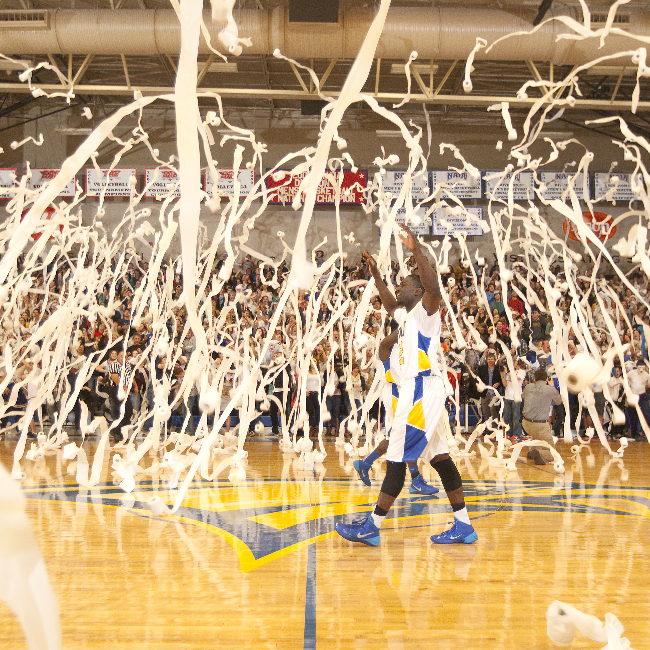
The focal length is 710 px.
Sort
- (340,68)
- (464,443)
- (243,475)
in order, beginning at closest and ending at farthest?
(243,475)
(464,443)
(340,68)

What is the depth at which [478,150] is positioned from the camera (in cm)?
1676

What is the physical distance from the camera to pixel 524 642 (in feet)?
7.75

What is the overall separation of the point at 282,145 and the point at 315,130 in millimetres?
836

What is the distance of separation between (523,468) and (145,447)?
12.1 ft

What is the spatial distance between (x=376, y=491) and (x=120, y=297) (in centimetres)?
859

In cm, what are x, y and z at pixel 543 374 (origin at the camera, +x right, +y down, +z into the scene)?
(252, 57, 809)

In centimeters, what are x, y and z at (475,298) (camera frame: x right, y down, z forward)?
(272, -48, 1272)

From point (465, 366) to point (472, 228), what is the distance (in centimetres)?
654

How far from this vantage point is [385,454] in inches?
210

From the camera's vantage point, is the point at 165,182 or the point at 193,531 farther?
the point at 165,182

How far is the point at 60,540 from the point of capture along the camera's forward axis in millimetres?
3845

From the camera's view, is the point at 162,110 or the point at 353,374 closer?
the point at 353,374

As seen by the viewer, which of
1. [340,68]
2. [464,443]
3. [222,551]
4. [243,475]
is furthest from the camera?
[340,68]

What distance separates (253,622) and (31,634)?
162cm

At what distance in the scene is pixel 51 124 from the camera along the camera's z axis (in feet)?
54.6

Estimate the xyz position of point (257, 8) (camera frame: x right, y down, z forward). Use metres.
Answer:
(-1.17, -5.52, 12.46)

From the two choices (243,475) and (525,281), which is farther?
(525,281)

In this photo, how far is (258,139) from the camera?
16370mm

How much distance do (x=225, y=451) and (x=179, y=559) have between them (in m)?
4.14

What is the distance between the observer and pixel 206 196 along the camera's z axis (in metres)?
4.73

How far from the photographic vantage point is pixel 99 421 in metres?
6.36

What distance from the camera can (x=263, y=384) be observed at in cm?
664
